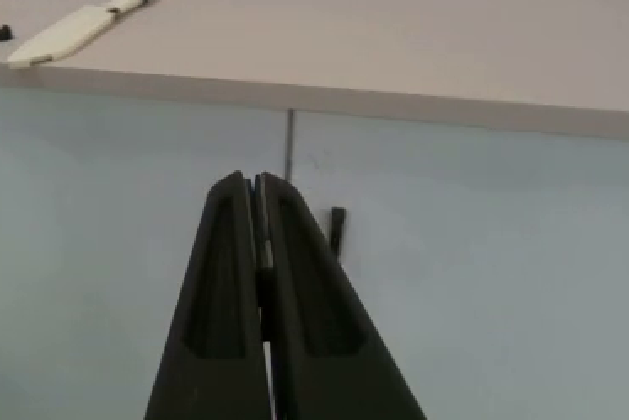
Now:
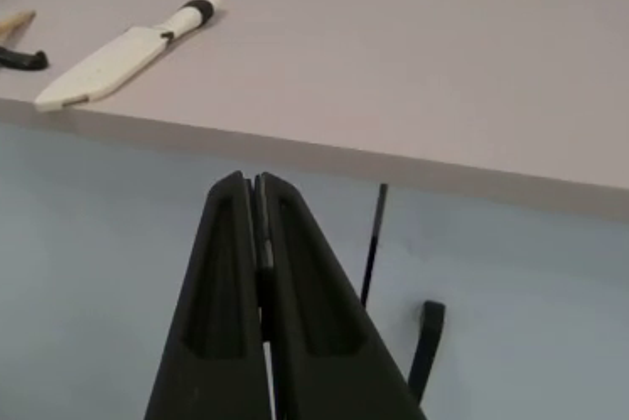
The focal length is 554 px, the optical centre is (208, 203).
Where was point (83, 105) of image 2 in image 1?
[48, 63]
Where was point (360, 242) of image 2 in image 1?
[279, 163]
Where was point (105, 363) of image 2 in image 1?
[74, 303]
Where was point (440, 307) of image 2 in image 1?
[342, 212]
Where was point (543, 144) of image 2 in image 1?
[412, 75]
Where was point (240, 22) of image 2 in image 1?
[178, 0]
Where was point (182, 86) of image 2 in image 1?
[130, 48]
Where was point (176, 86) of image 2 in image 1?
[124, 48]
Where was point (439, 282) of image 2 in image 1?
[344, 192]
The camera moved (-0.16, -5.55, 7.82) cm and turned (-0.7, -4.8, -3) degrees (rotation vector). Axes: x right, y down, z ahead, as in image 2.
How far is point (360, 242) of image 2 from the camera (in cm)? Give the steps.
Match in image 1: (279, 163)
Lens distortion: small
Without the rotation = (279, 163) rotated by (0.7, 4.8, 3) degrees = (329, 161)
Disparity in y = 161 - 242 = -81 px
Pixels from centre = 161 - 203 = -42 px
Depth = (focal length * move down - pixels from centre * move ahead) / disparity = (554 * (-5.55) - (-42) * 7.82) / (-81) = (-3074.7 - (-328.44)) / (-81) = -2746.26 / (-81) = 33.9 cm
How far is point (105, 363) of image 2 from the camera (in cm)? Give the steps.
Match in image 1: (74, 303)
Lens distortion: small
Without the rotation = (74, 303) rotated by (0.7, 4.8, 3) degrees = (118, 289)
Disparity in y = 289 - 363 = -74 px
Pixels from centre = 289 - 203 = 86 px
Depth = (focal length * move down - pixels from centre * move ahead) / disparity = (554 * (-5.55) - 86 * 7.82) / (-74) = (-3074.7 - 672.52) / (-74) = -3747.22 / (-74) = 50.6 cm
